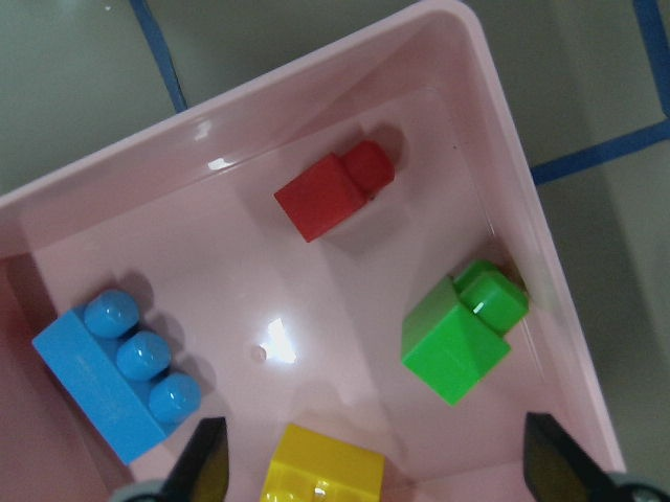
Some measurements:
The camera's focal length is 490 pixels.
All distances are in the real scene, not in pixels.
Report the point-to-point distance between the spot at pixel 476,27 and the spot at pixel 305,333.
approx 0.199 m
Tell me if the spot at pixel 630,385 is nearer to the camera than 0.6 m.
yes
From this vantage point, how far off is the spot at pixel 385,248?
The camera is 0.282 m from the spot at pixel 385,248.
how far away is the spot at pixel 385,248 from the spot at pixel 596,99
Just about 0.135 m.
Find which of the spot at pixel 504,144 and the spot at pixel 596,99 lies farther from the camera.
It's the spot at pixel 596,99.
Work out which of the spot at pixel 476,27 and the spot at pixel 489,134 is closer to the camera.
The spot at pixel 476,27 is nearer the lens.
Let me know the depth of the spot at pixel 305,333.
Around 0.300 m.
